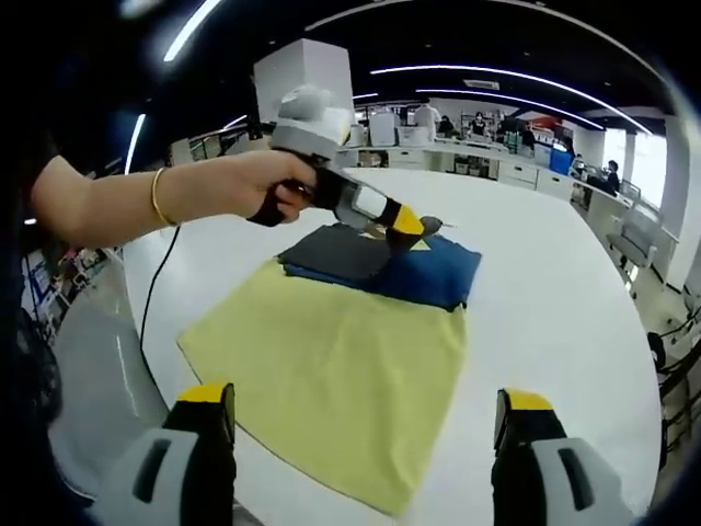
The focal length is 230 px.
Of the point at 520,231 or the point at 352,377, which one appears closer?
the point at 352,377

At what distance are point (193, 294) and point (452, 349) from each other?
1.470ft

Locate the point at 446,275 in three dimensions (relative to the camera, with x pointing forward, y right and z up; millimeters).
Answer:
(314, 121, 9)

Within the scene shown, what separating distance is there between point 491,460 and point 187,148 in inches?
268.22

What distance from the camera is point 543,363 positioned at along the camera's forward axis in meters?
0.19

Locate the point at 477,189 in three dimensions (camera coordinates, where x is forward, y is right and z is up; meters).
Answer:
(0.687, 0.403, 0.325)

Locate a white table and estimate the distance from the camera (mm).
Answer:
[548,274], 298 mm

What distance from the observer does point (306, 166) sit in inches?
6.86

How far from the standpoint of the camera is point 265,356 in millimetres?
240

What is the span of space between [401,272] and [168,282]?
53.8 cm

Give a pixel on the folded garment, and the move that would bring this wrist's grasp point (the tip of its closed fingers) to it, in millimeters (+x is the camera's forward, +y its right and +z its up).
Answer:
(427,274), offset (194, 83, 66)

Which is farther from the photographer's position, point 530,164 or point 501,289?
point 530,164

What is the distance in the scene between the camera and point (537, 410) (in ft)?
0.22

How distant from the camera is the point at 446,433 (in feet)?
0.52

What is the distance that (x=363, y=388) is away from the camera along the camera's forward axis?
0.20 metres

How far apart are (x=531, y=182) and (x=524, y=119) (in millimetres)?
3726

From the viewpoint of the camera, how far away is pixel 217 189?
0.15m

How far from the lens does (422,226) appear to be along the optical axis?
23.7 centimetres

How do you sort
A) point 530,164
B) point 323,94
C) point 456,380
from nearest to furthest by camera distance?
point 323,94, point 456,380, point 530,164

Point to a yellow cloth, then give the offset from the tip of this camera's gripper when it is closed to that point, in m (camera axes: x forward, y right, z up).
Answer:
(340,373), offset (0.089, -0.033, -0.035)
